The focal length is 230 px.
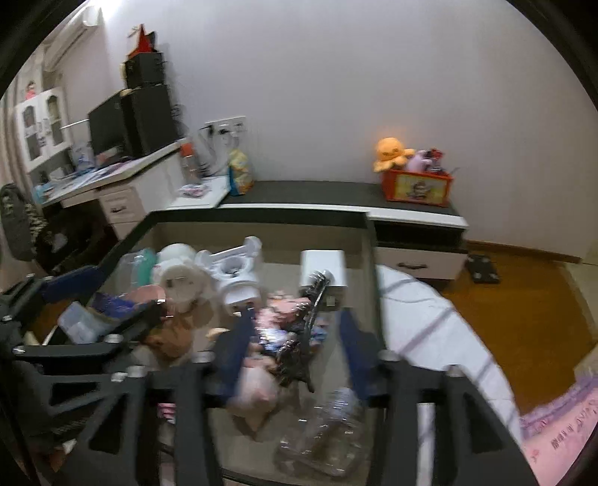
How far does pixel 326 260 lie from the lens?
213mm

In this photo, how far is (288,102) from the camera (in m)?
0.944

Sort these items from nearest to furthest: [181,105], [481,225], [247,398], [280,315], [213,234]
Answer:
1. [247,398]
2. [280,315]
3. [213,234]
4. [181,105]
5. [481,225]

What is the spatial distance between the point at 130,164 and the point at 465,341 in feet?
4.093

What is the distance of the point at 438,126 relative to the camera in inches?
34.02

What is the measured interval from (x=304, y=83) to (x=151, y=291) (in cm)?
112.0

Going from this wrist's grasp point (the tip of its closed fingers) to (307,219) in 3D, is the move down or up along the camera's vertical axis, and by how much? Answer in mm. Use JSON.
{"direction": "up", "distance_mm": 74}

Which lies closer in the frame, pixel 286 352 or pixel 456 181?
pixel 286 352

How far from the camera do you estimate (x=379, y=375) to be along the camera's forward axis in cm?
7.2

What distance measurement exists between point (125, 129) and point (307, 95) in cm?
91.5

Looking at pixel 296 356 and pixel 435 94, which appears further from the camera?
pixel 435 94

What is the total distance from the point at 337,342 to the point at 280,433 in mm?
84

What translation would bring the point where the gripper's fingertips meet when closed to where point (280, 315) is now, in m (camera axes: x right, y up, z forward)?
(-0.011, -0.007, 0.037)

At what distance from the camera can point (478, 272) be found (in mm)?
1073

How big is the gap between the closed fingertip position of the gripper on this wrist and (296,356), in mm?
32

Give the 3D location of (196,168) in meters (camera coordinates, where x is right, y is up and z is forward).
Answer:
(-0.553, 0.499, 1.154)

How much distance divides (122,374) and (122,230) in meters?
1.204

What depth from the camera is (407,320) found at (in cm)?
17.9

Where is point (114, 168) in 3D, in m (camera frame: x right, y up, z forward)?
(-0.912, 0.444, 0.841)

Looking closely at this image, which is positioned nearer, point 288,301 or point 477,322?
point 288,301

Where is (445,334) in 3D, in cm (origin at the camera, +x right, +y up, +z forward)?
(13.2, -6.8, 16.2)

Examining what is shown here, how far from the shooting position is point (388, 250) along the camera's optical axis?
0.932 metres

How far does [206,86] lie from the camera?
2.987 feet

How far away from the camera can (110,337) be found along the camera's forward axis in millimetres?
78

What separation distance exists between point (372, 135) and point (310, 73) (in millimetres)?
433

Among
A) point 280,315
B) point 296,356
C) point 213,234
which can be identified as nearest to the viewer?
point 296,356

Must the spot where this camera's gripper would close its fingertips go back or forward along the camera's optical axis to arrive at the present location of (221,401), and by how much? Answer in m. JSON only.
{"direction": "back", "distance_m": 0.063}
